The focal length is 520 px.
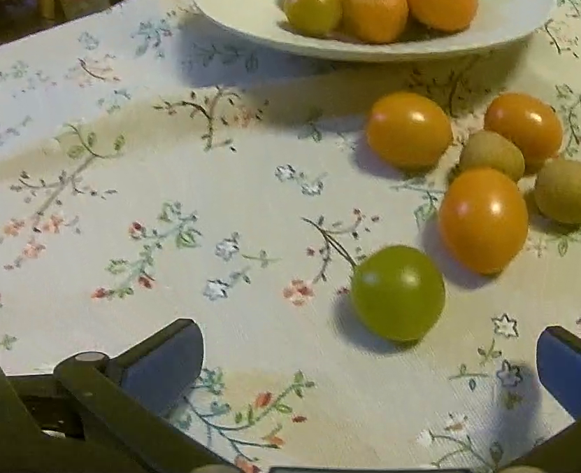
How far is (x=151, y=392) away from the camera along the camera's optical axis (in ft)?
0.376

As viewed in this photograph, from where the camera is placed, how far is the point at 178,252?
197 mm

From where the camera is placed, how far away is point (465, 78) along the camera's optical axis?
25.9 centimetres

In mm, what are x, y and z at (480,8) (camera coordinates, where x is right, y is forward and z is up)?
(109, 272, 135)

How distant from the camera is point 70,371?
9.2 cm

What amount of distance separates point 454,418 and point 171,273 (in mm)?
111

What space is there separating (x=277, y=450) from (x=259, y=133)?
0.484 ft

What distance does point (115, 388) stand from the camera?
3.43 inches

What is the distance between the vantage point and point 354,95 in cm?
25.2

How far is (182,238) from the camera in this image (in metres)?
0.202

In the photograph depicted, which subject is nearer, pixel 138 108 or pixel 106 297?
pixel 106 297

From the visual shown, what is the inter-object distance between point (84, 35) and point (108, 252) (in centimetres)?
20.7

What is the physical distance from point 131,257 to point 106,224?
0.024 m

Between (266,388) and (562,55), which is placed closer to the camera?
(266,388)

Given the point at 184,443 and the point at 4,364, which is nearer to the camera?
the point at 184,443

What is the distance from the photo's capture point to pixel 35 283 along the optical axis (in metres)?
0.191

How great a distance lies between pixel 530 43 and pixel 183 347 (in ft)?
0.834

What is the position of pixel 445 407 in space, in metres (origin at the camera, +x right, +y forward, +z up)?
(0.045, 0.147, -0.052)

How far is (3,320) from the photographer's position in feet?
0.590

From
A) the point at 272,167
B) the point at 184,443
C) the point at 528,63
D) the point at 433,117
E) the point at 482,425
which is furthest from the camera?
the point at 528,63

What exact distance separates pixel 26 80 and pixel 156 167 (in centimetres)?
15.1

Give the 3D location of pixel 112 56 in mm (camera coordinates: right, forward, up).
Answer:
(-117, 307, 112)

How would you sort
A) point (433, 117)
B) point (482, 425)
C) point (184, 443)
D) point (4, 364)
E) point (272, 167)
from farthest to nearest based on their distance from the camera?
point (272, 167)
point (433, 117)
point (4, 364)
point (482, 425)
point (184, 443)
